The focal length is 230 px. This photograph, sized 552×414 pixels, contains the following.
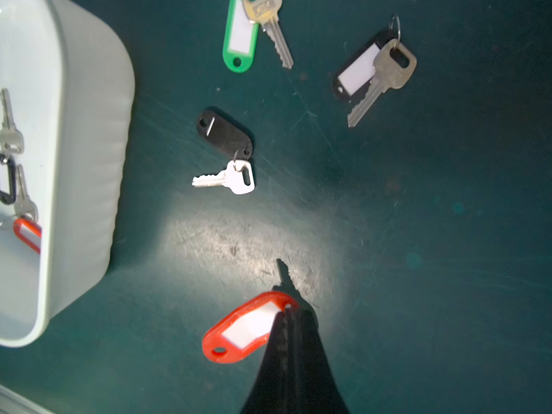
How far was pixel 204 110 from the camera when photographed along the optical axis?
17.6cm

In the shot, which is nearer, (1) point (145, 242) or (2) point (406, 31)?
(2) point (406, 31)

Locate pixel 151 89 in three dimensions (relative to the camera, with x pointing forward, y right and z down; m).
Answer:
(0.182, -0.098, -0.086)

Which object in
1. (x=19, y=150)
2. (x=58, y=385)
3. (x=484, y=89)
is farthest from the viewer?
(x=58, y=385)

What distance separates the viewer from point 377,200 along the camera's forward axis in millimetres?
165

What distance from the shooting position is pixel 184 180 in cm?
19.4

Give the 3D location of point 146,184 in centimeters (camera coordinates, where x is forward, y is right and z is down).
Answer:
(20.3, -11.1, -1.9)

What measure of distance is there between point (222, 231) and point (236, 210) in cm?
2.3

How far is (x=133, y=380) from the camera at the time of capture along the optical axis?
265 mm

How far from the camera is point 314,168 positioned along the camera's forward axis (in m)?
0.169

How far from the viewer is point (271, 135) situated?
171 millimetres

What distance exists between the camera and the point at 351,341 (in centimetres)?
19.7

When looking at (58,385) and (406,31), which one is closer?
(406,31)

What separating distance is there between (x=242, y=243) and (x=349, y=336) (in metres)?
0.115

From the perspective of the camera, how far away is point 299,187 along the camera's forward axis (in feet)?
0.575

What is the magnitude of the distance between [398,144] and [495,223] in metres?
0.083

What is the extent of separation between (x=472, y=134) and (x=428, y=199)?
46mm

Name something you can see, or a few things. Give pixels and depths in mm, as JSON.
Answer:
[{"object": "worktop", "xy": [454, 250], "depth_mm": 162}, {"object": "red-tagged key", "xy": [246, 334], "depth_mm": 162}]
